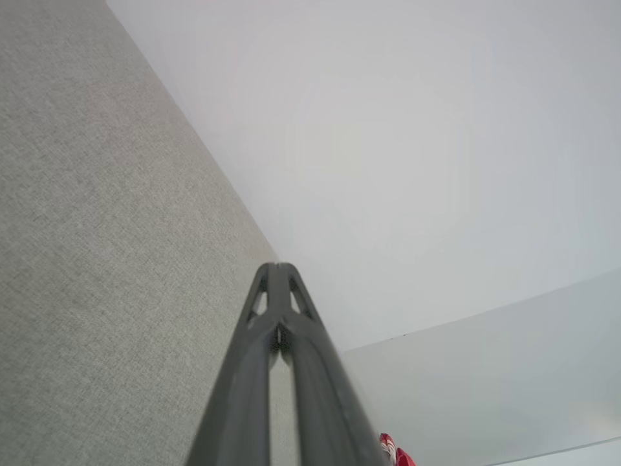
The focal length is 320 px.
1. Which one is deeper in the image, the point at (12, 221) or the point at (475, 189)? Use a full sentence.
Of the point at (475, 189) and the point at (12, 221), the one with the larger depth is the point at (475, 189).
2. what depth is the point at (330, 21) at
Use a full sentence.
The distance between the lens and the point at (330, 21) is 19.1 inches.
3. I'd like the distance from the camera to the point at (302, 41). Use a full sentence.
The camera depth at the point at (302, 41) is 19.7 inches.
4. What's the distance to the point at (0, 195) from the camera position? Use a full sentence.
The depth of the point at (0, 195) is 5.7 inches.
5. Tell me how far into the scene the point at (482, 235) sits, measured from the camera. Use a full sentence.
The distance between the lens and the point at (482, 235) is 26.9 inches.
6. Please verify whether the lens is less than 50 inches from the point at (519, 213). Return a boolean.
true
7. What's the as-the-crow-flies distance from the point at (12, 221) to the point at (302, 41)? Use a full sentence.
The point at (302, 41) lies at a distance from the point at (12, 221) of about 19.1 inches.
